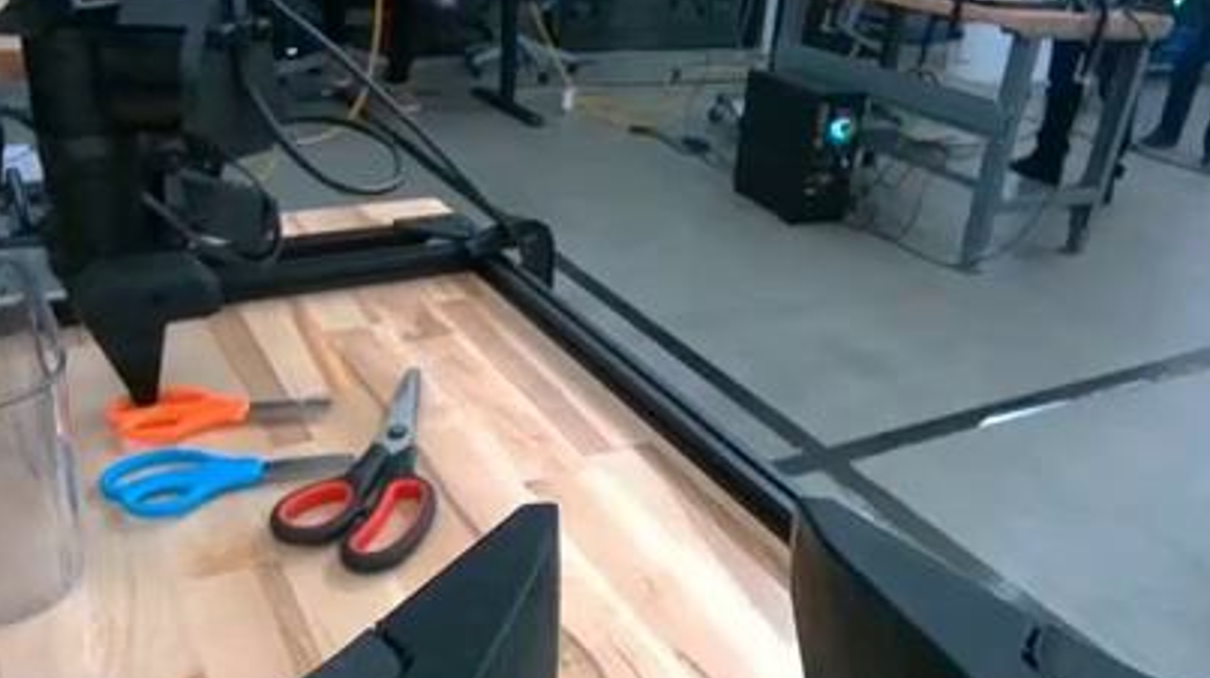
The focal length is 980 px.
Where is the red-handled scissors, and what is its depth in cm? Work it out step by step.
Pixel: (184, 412)
Endpoints: (109, 415), (313, 415)
Size in the image = 313 - 109 = 204 px
True size ~ 11.2 cm
Distance = focal length * true size / size in the image = 980 * 11.2 / 204 = 53.8 cm
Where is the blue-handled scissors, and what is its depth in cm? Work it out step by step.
Pixel: (166, 481)
Endpoints: (104, 493), (329, 456)
Size in the image = sqrt((329 - 104)**2 + (493 - 456)**2) = 228 px
True size ~ 11.0 cm
Distance = focal length * true size / size in the image = 980 * 11.0 / 228 = 47.3 cm
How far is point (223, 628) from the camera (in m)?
0.41
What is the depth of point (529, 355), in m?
0.66
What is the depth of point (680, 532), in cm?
49.9
